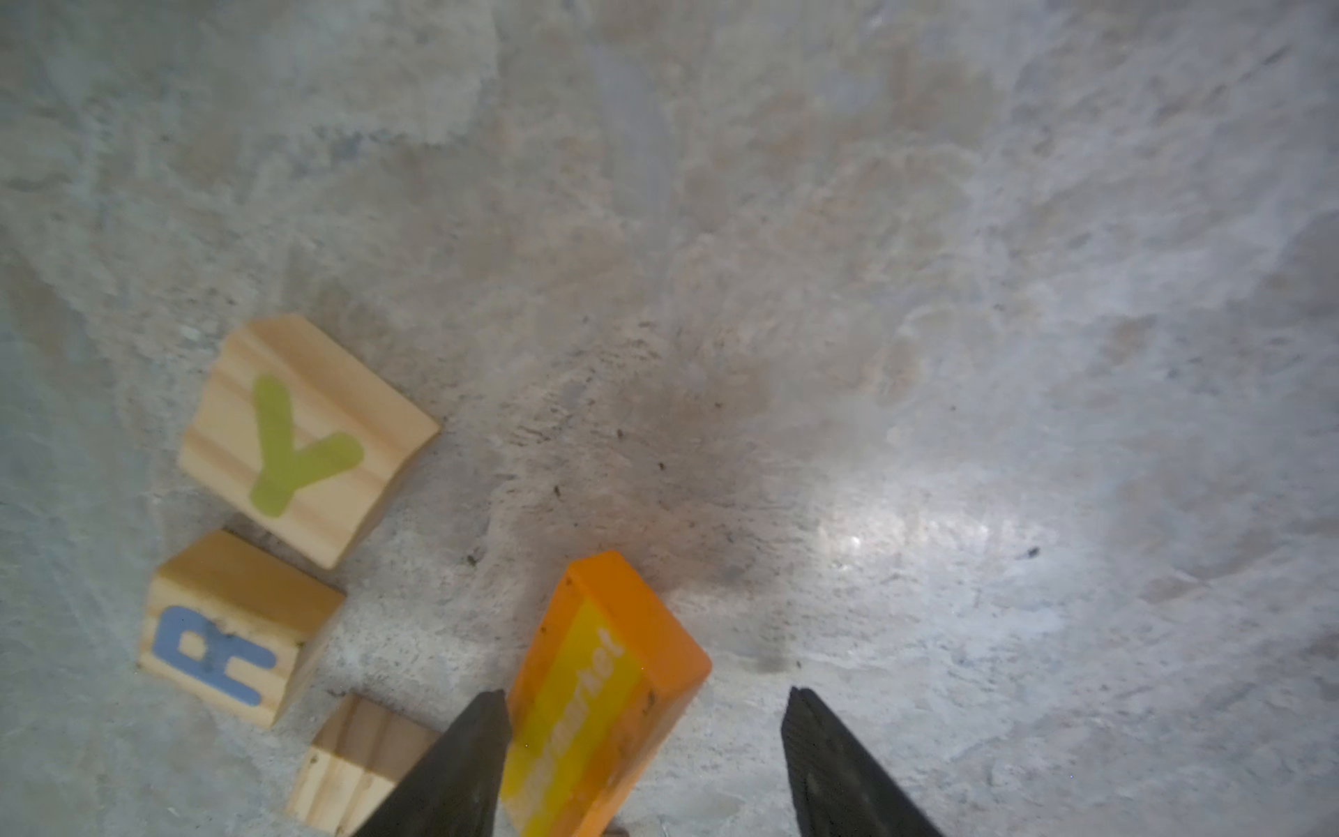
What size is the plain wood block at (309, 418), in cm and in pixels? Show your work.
Real span ~ 3.1 cm
Opposite edges: (244, 512), (353, 357)
Span in the image = sqrt((353 - 244)**2 + (512 - 357)**2) = 189 px
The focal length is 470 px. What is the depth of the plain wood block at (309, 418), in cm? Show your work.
Depth = focal length * real span / span in the image = 470 * 3.1 / 189 = 7.7 cm
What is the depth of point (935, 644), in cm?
9.8
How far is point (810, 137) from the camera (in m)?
0.067
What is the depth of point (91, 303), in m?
0.085
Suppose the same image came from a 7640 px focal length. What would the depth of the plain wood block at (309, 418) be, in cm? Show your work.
Depth = focal length * real span / span in the image = 7640 * 3.1 / 189 = 125.3 cm
